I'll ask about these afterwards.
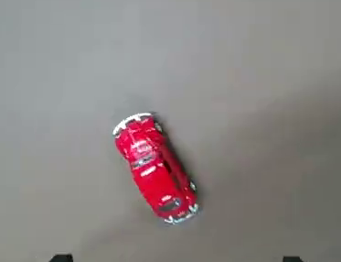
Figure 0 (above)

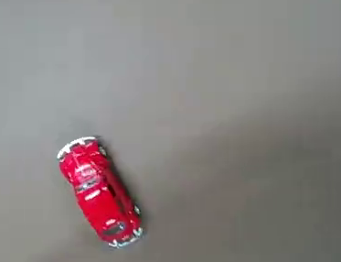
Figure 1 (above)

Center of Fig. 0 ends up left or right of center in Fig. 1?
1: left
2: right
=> 1
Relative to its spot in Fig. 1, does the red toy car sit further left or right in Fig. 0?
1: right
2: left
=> 1
